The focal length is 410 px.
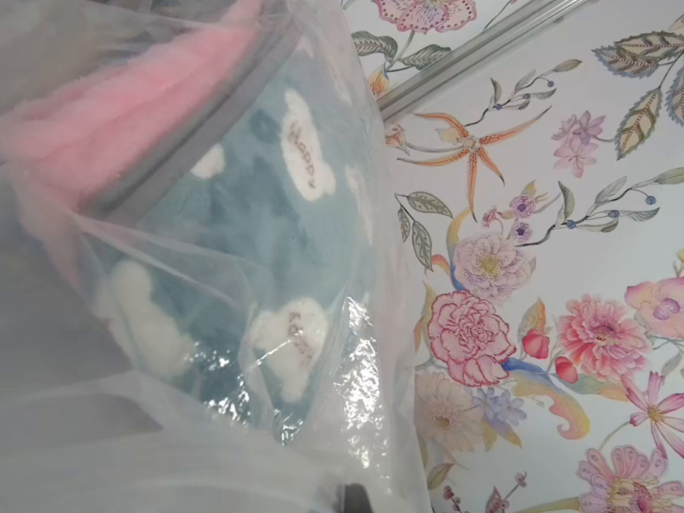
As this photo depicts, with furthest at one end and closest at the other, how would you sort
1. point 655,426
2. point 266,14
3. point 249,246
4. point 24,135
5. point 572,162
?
point 572,162, point 655,426, point 266,14, point 249,246, point 24,135

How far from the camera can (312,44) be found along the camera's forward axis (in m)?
0.309

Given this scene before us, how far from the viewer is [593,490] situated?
57.6 centimetres

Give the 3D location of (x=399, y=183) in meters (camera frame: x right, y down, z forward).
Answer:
(0.108, -0.128, 0.780)

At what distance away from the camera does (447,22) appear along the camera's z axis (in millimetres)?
673

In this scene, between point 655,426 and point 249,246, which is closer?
point 249,246

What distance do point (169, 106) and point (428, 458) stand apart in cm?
66.8

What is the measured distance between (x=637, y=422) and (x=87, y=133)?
0.708 metres

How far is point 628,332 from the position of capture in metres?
0.585

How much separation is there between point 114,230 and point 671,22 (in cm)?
79.4

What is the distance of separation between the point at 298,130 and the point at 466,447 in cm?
59.2

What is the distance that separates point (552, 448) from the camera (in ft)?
1.990

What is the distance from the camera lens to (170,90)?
19.8cm

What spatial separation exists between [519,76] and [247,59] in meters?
0.607

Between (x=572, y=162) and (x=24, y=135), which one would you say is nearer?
(x=24, y=135)

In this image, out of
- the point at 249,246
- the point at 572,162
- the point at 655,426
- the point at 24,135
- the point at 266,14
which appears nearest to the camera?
the point at 24,135

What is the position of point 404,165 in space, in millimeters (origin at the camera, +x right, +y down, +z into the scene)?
(117, -159, 779)

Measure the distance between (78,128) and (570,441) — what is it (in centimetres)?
69.4

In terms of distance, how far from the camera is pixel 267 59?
0.257 m

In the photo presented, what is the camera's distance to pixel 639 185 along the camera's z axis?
0.606 metres

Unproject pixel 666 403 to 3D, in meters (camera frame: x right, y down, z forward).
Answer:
(0.451, 0.192, 0.554)

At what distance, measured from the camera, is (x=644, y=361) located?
1.878 feet

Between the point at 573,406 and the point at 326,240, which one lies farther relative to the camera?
the point at 573,406
